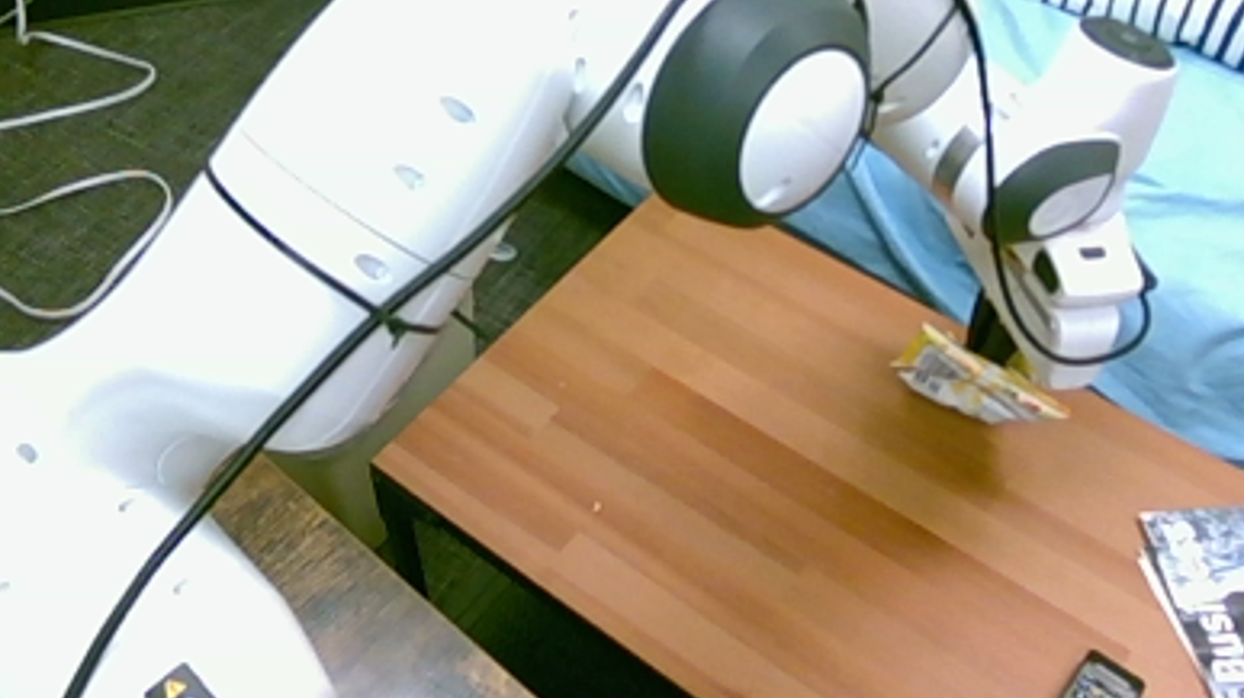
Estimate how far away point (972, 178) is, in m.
0.809
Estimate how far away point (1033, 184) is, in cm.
79.0
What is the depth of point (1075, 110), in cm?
80.2
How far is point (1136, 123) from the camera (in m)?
0.826
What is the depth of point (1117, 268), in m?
0.884
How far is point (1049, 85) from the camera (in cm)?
81.3
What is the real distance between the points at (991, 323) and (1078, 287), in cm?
14.8
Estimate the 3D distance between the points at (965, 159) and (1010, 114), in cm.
4.0
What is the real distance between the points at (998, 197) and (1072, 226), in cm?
7.3
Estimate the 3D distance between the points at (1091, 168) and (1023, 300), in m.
0.177
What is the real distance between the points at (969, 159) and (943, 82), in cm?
20.0
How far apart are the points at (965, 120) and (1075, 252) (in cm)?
15.0
